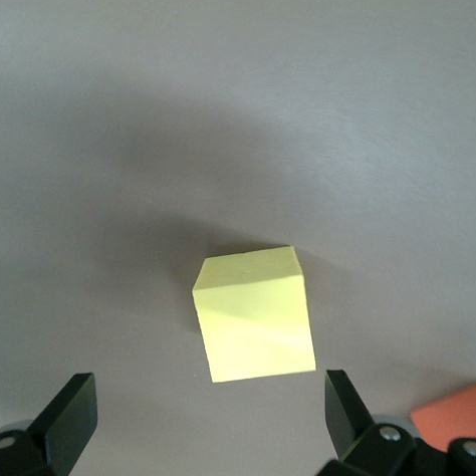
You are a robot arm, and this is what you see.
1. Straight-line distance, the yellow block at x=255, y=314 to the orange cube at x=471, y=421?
About 17.6 centimeters.
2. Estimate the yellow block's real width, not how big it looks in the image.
About 6.1 centimeters.
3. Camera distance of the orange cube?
About 26.1 centimeters.
